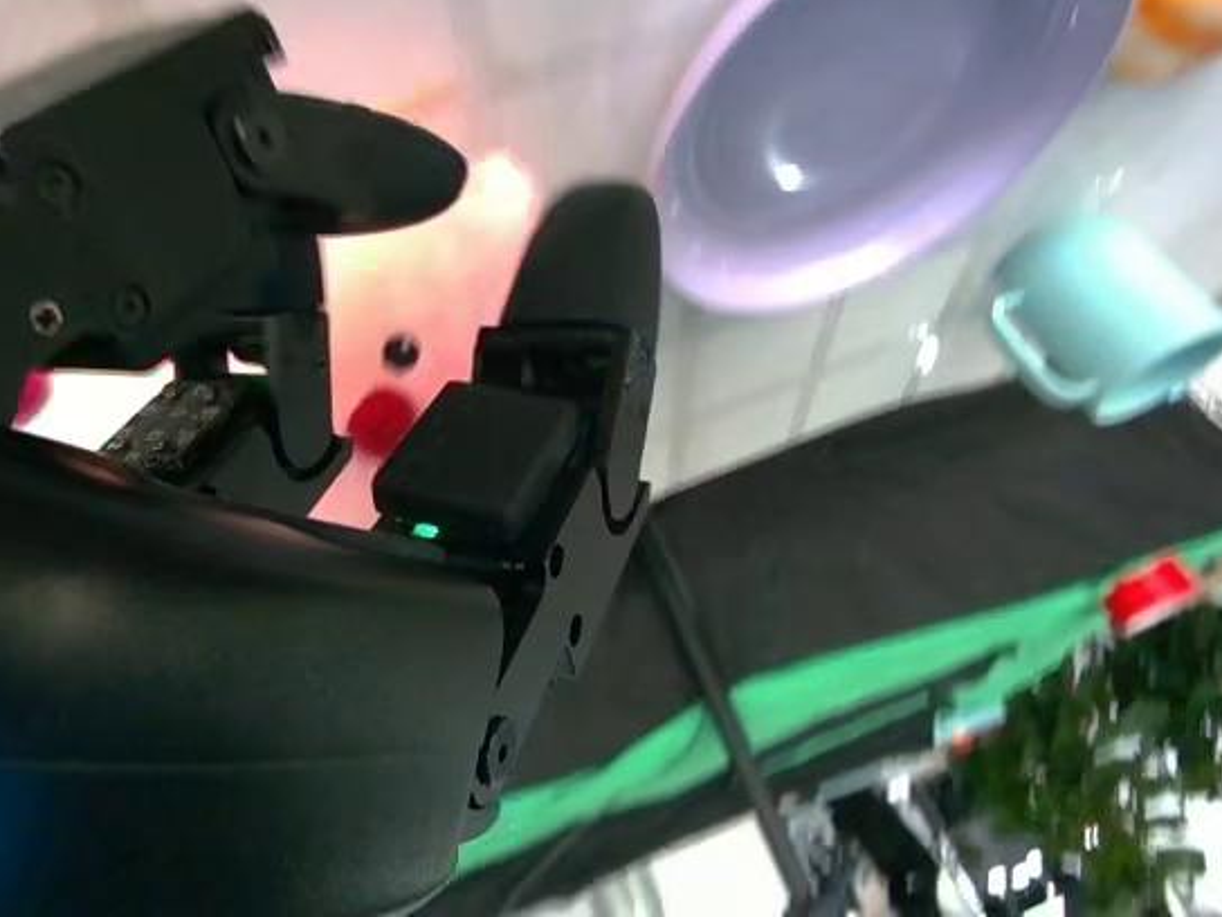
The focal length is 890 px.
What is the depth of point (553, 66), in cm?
29.5
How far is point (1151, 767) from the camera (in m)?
3.502
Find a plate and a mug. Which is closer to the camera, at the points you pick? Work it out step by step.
Plate: at (904, 64), depth ≈ 34.6 cm
Mug: at (1106, 315), depth ≈ 43.8 cm
Comparison: 34.6 < 43.8
Answer: plate
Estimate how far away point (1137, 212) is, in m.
0.544
